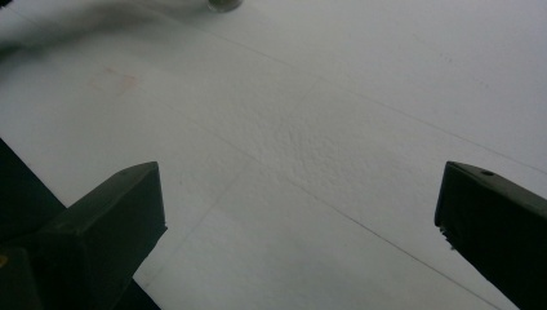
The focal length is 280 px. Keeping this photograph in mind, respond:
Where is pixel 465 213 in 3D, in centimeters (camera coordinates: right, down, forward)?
(5.6, 1.7, 8.1)

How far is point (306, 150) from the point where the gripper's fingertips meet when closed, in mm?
96

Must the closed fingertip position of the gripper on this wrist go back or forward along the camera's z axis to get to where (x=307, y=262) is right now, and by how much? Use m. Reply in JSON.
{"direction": "forward", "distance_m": 0.056}

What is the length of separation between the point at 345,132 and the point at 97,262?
7.10 inches

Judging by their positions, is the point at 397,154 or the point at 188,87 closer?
the point at 397,154

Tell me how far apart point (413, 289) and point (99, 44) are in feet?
1.183

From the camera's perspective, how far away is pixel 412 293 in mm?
154

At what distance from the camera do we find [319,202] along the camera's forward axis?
0.186m

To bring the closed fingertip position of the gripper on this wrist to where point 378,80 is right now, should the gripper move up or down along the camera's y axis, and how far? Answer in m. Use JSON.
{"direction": "up", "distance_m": 0.067}

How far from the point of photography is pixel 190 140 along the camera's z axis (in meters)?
0.224

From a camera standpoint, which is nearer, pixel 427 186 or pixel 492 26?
pixel 427 186

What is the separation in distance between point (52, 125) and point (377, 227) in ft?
0.931

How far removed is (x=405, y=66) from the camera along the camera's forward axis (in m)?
0.235

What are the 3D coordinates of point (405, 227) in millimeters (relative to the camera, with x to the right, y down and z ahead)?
(82, 45, 172)

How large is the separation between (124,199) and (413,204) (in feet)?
0.550

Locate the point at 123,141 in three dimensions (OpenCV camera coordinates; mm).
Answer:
(-125, -11, 232)

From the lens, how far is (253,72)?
253 mm

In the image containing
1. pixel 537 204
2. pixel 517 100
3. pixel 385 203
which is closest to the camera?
pixel 537 204

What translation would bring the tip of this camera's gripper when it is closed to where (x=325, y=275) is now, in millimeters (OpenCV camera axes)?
(22, 65, 52)

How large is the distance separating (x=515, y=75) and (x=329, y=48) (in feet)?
0.483

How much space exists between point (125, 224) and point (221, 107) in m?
0.176

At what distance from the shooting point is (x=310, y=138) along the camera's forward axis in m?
0.211

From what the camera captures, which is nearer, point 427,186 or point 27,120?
point 427,186

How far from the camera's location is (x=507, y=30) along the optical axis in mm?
241

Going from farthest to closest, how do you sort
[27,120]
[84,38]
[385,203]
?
[84,38] → [27,120] → [385,203]

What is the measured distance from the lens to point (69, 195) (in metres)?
0.212

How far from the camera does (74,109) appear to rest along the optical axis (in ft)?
0.846
